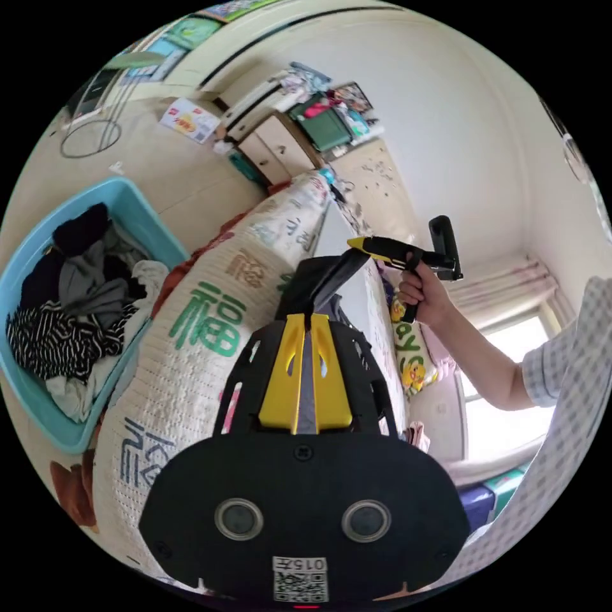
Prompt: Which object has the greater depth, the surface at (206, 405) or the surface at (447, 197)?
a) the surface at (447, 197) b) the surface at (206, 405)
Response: a

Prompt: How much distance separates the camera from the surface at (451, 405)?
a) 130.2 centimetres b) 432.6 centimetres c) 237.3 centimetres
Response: a

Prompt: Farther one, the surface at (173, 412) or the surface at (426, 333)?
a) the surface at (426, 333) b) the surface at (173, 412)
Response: a

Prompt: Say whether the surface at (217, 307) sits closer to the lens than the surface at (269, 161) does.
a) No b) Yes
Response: b

